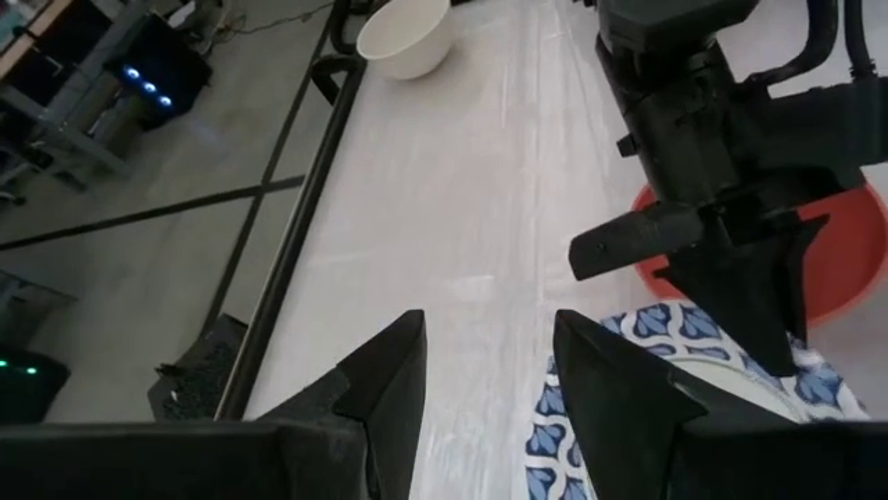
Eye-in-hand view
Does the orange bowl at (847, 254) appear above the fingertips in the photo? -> yes
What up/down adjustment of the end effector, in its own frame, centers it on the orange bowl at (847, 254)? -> 3.9 cm down
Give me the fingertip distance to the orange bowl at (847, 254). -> about 28.8 cm
